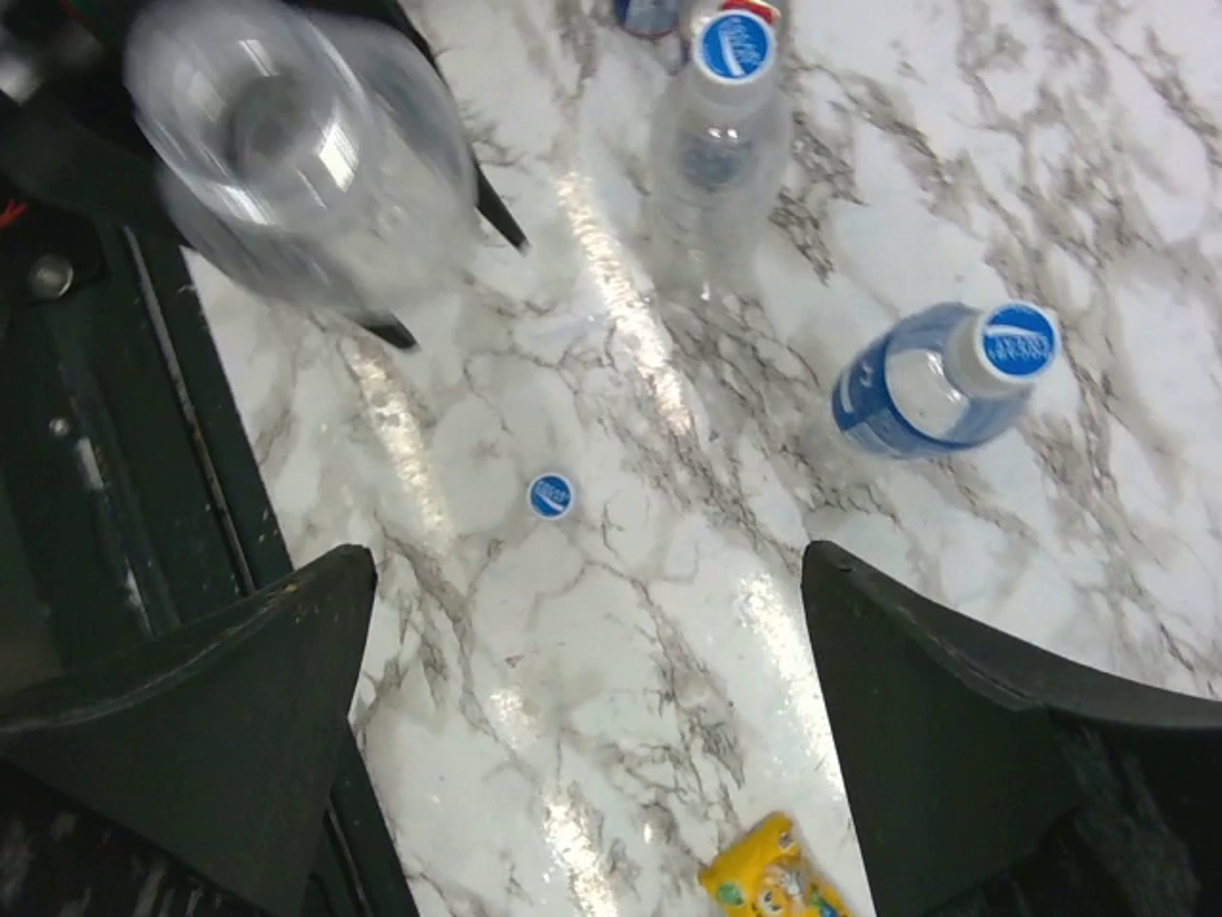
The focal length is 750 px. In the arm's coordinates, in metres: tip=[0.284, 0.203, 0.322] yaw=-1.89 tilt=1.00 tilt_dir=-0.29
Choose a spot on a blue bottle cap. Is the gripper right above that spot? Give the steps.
Blue bottle cap: at (548, 495)
Spot straight below the gripper: (635, 560)
Offset right in the image ≈ -0.051 m
Offset up in the image ≈ 0.039 m
Image right, in the arm's axes = (cos(yaw), sin(yaw)) = (cos(-1.89), sin(-1.89)) = (-0.314, -0.949)
Image up, in the arm's axes = (-sin(yaw), cos(yaw)) = (0.949, -0.314)
Move = offset right × image right + offset up × image up = -0.051 × (-0.314, -0.949) + 0.039 × (0.949, -0.314) = (0.053, 0.036) m
Target = tip + move = (0.284, 0.203) + (0.053, 0.036) = (0.337, 0.239) m
Distance to move = √(0.053² + 0.036²) = 0.064 m
Lined up (within 0.02 m)? 0.064 ≥ 0.02, so no
